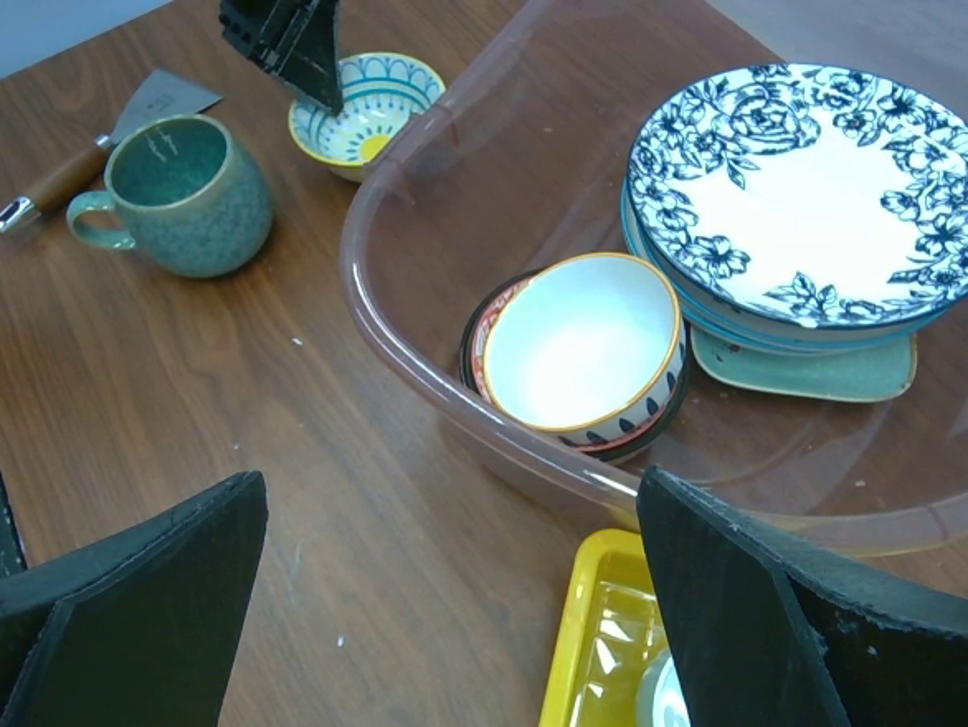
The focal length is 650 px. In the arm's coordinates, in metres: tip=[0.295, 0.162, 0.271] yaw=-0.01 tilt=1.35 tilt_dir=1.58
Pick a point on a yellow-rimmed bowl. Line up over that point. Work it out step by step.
Yellow-rimmed bowl: at (583, 356)
Spot straight below the gripper: (494, 636)
Gap right in the picture ~ 0.059 m
Gap up in the picture ~ 0.146 m
Picture right, in the arm's axes = (cos(yaw), sin(yaw)) = (cos(-0.01), sin(-0.01)) = (1.000, -0.010)
Picture up, in the arm's axes = (-sin(yaw), cos(yaw)) = (0.010, 1.000)
Move = gap right * picture right + gap up * picture up = 0.059 * (1.000, -0.010) + 0.146 * (0.010, 1.000) = (0.060, 0.145) m
New position = tip + move = (0.295, 0.162) + (0.060, 0.145) = (0.355, 0.307) m
Distance to move = sqrt(0.060**2 + 0.145**2) = 0.157 m
Lined up before the move (within 0.02 m)? 0.157 >= 0.02, so no
